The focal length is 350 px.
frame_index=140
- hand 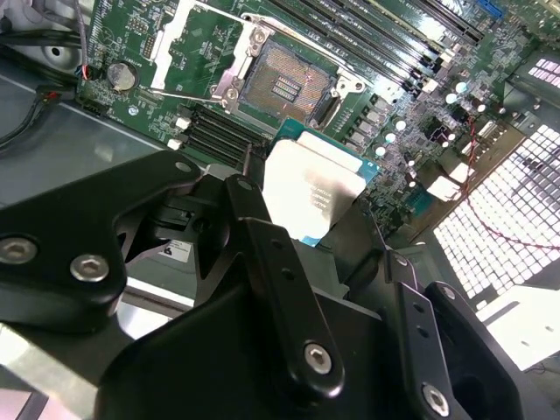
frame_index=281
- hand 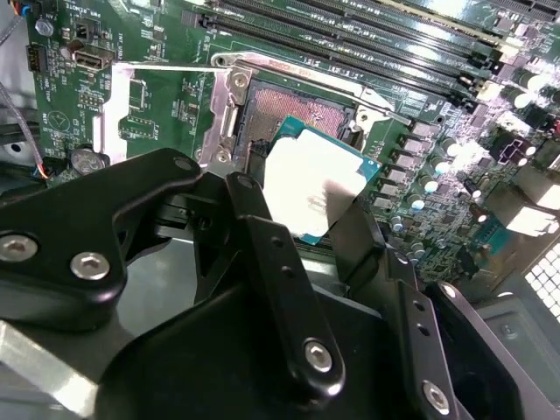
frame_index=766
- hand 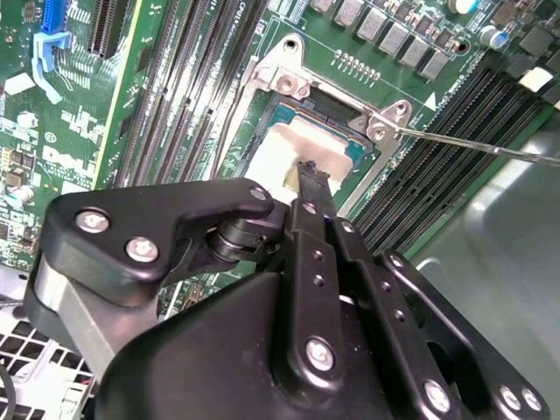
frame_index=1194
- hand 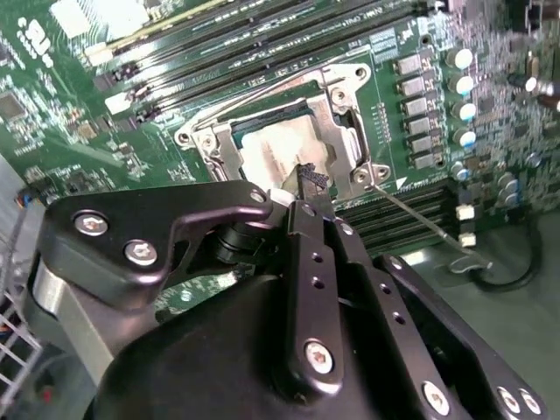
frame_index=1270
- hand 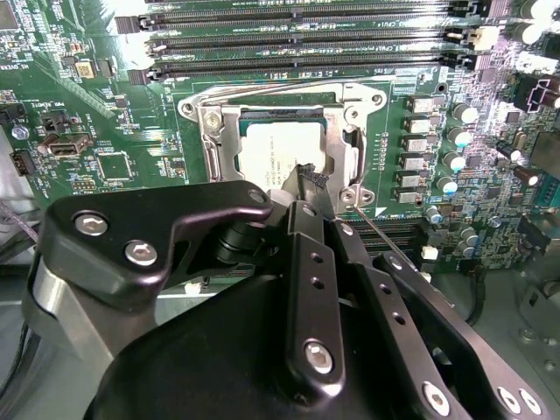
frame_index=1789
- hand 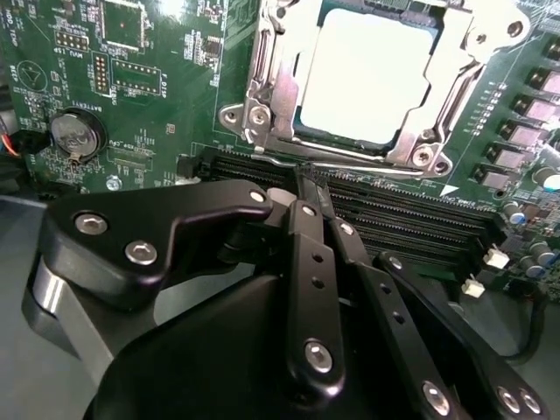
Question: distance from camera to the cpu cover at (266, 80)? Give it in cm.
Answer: 13.2 cm or so.

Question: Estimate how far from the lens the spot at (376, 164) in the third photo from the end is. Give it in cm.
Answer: Close to 19.1 cm.

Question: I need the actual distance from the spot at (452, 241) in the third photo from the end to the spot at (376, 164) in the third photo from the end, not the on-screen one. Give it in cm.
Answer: Estimated: 7.4 cm.

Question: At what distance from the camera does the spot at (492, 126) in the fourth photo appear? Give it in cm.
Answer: Roughly 18.2 cm from the viewpoint.

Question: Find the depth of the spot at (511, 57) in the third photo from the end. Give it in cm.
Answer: 16.4 cm or so.

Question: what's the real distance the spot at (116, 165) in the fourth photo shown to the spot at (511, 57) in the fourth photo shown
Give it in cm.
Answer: Roughly 20.7 cm.

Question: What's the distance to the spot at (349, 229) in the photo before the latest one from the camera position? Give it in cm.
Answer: 13.0 cm.

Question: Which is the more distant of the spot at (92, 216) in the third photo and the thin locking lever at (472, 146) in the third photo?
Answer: The farther one is the thin locking lever at (472, 146) in the third photo.

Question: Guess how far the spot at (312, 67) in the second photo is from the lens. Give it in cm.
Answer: Close to 17.9 cm.

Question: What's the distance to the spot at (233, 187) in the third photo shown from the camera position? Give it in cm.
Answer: 11.3 cm or so.

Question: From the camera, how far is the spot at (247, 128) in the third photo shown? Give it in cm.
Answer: Estimated at 15.8 cm.

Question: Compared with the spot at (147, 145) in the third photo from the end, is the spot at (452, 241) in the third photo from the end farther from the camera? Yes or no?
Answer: Yes.

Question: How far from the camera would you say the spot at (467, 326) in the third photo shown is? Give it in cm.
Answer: The spot at (467, 326) in the third photo shown sits about 10.2 cm away.

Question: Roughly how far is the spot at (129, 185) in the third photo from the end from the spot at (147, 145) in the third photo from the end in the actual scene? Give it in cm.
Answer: roughly 2.8 cm

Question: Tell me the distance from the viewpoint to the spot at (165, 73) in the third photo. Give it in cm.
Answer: It's 14.3 cm away.

